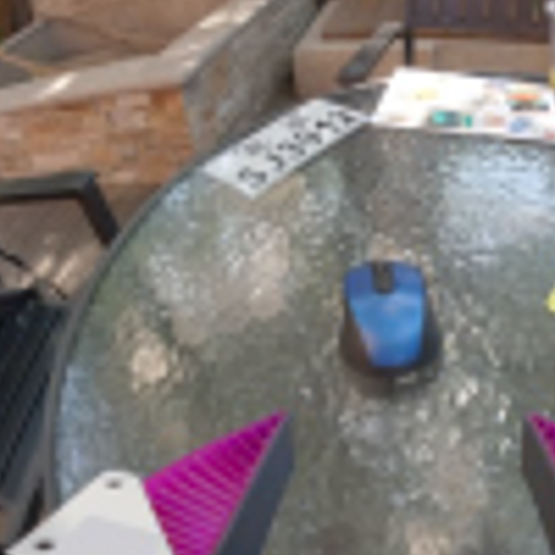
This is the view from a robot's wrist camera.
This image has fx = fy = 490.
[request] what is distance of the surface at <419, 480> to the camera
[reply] 0.239 m.
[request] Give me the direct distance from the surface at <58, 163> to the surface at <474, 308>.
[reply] 2.075 m.
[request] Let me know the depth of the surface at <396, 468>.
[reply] 0.247 m.
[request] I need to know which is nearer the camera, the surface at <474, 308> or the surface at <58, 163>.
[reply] The surface at <474, 308>.
